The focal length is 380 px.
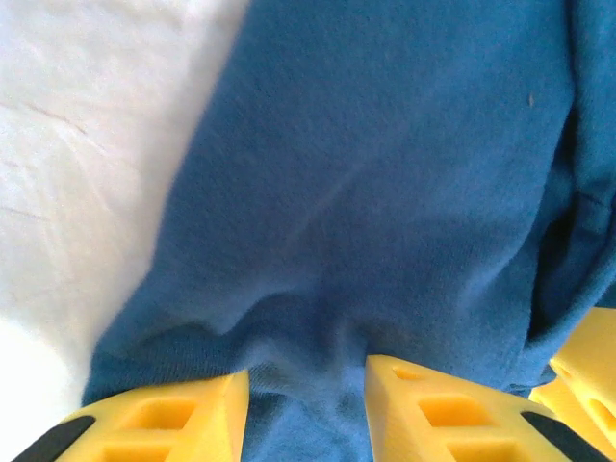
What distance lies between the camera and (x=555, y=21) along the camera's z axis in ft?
0.251

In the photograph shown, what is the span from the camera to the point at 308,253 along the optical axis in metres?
0.081

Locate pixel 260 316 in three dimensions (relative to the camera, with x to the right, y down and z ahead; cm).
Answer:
(-0.9, 1.8, 8.3)

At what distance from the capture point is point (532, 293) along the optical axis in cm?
10.6

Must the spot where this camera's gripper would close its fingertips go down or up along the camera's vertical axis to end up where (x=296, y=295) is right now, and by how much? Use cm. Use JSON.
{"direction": "up", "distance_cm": 2.1}

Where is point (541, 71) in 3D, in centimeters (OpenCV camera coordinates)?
(5.1, -3.4, 8.0)

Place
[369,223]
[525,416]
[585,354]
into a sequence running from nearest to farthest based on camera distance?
[525,416] → [369,223] → [585,354]

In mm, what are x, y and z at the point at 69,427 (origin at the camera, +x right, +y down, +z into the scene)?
(-37, 31, 60)

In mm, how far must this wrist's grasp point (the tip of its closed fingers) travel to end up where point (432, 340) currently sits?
33

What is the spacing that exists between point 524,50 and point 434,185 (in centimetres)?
3.2

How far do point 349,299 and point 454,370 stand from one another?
38 millimetres

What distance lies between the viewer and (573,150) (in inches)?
3.65

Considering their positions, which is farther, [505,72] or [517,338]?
[517,338]

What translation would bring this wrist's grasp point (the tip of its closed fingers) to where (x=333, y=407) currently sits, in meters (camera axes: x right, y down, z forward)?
(0.007, 0.011, 0.006)

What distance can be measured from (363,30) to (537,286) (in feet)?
0.284

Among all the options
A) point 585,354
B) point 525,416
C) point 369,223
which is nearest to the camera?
point 525,416

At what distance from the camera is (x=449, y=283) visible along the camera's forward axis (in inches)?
3.50

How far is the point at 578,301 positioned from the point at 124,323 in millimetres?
113

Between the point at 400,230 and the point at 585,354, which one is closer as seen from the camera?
the point at 400,230

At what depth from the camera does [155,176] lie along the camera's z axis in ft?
0.209

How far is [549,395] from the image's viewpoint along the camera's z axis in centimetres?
14.3

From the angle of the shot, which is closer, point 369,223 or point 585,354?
point 369,223

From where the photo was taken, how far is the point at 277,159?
6.9 cm

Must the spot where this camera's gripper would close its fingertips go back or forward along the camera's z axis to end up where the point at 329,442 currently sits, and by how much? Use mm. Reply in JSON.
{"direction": "forward", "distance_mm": 19}

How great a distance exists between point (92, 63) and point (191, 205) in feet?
0.087

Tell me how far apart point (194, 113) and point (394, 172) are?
1.59 inches

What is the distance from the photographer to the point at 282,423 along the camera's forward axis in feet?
0.327
